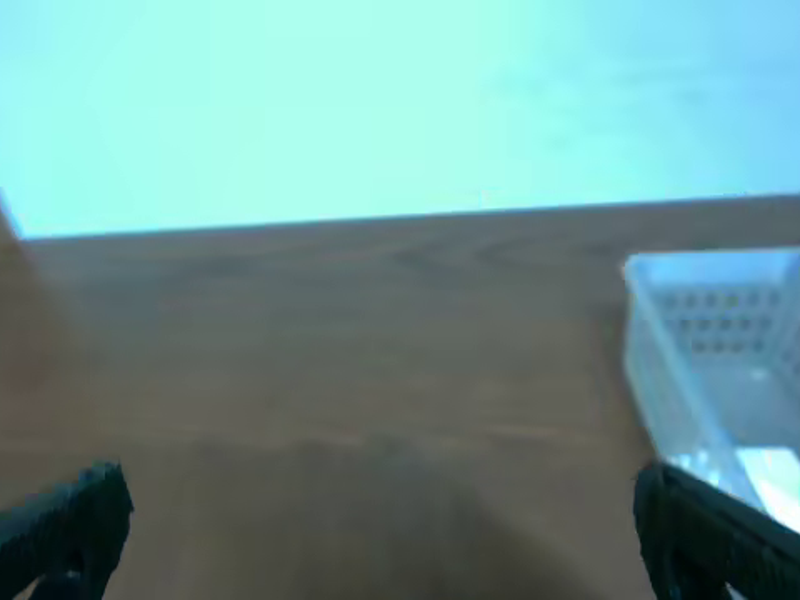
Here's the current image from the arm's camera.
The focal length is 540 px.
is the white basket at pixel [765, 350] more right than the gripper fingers Yes.
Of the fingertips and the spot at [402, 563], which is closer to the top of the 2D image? The fingertips.
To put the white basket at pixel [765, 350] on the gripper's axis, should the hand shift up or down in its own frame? Down.
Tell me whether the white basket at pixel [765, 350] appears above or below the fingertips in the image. Above.
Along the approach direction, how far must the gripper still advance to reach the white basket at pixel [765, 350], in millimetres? 256 mm.
